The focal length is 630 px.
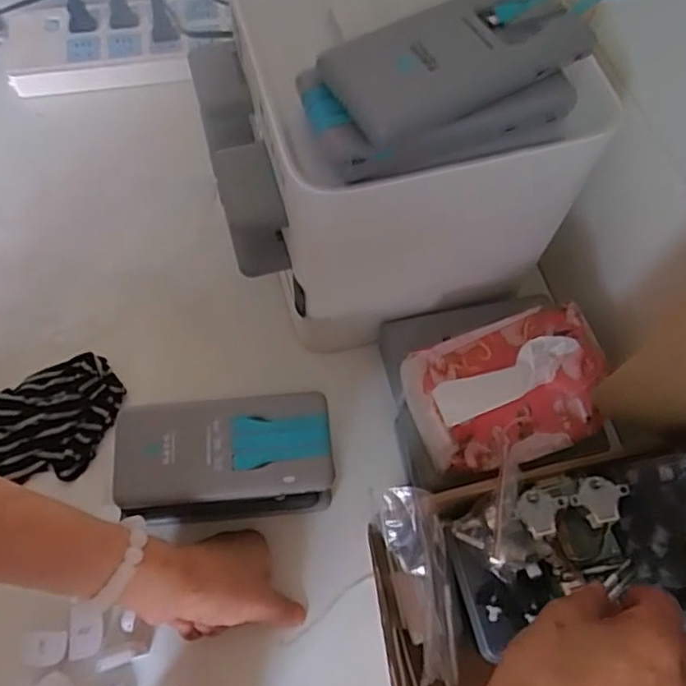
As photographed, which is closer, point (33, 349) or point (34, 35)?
point (33, 349)

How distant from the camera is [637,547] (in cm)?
41.7

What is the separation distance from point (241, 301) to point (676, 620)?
0.384 metres

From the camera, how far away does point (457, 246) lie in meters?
0.442

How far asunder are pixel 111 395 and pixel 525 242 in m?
0.345

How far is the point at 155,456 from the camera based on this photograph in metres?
0.412

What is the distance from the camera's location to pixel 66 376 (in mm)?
518

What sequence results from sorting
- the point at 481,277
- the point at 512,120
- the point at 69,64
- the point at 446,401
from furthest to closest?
1. the point at 69,64
2. the point at 481,277
3. the point at 446,401
4. the point at 512,120

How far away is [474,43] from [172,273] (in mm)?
317

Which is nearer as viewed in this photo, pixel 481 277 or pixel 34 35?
pixel 481 277

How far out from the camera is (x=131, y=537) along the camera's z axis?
36.2 centimetres

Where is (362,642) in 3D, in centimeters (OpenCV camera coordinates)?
(1.4, 21.2, 45.2)

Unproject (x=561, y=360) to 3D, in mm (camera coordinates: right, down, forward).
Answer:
(148, 12, 432)

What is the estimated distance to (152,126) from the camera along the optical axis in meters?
0.681

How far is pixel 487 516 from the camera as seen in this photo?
42.5 cm

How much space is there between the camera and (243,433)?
42.6cm

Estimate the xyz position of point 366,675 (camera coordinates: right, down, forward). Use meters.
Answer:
(0.016, 0.231, 0.445)

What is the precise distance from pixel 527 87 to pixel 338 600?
361mm

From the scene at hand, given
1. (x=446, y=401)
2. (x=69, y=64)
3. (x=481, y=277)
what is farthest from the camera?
(x=69, y=64)

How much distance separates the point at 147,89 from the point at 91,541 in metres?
0.502

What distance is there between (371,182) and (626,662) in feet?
0.865

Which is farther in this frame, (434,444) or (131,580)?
(434,444)

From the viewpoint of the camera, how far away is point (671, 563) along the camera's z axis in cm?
40.3
